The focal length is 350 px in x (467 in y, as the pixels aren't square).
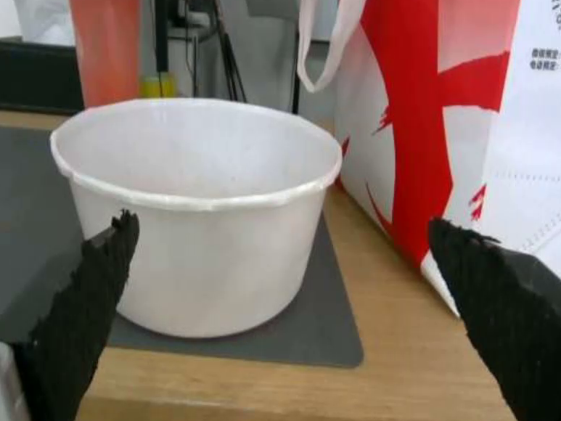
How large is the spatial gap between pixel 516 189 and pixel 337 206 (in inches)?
8.23

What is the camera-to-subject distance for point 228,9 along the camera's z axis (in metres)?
2.496

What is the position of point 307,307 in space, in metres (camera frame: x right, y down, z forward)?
(0.022, 0.062, 0.303)

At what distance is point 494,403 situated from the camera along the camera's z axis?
0.822 feet

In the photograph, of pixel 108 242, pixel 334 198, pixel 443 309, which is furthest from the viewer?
pixel 334 198

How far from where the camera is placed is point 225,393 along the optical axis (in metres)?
0.224

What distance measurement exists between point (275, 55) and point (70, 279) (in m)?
2.651

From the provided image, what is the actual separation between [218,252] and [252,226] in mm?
24

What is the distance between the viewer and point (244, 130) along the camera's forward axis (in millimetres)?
381

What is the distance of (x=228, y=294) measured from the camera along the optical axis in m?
0.233

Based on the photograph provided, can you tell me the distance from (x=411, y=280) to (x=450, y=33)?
0.568 feet

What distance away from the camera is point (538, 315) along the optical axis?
0.084 m

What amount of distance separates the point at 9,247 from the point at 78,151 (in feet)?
0.330

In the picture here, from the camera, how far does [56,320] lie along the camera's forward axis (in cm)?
8.1

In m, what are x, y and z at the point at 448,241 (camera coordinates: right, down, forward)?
(0.054, 0.008, 0.117)

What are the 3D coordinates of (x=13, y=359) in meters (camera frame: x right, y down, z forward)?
(-0.058, 0.024, 0.071)

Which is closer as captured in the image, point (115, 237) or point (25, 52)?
point (115, 237)

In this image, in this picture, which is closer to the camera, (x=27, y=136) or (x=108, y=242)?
(x=108, y=242)

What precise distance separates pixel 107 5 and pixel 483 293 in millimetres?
398

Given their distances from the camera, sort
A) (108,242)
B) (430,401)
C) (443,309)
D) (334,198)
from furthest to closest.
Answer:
1. (334,198)
2. (443,309)
3. (430,401)
4. (108,242)

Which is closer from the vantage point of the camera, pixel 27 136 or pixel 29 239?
pixel 29 239

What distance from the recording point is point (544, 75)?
26.0 cm

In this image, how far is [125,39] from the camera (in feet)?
1.295
